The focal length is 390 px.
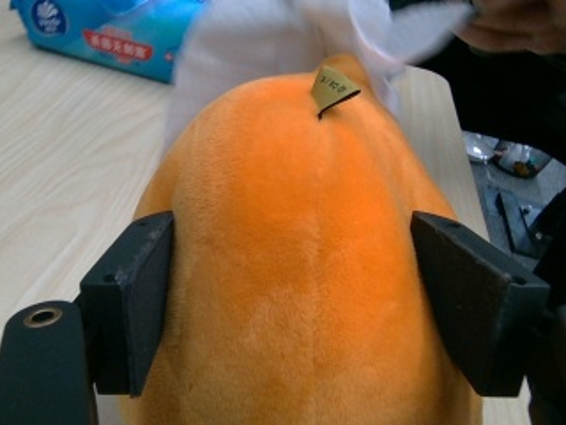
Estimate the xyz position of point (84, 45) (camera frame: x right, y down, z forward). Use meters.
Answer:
(-0.164, -0.138, 0.305)

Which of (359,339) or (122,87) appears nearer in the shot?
(359,339)

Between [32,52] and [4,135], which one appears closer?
[4,135]

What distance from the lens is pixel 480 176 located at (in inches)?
59.33

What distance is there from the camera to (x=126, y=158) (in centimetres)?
24.2

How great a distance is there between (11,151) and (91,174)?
5.5cm

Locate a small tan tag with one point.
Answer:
(333, 85)

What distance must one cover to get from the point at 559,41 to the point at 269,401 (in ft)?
0.86

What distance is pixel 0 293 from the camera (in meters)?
0.16

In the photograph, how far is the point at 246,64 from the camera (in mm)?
155

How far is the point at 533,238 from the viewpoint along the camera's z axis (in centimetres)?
127.4

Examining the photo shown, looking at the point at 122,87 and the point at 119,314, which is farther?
the point at 122,87

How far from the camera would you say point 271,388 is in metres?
0.06

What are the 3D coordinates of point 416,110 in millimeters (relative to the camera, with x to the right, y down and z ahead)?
(121, -93, 359)

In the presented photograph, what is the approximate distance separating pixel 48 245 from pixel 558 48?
0.995 ft

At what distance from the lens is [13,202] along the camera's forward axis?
199 mm

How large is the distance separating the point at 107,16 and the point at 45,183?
154 millimetres

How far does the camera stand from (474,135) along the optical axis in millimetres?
1624
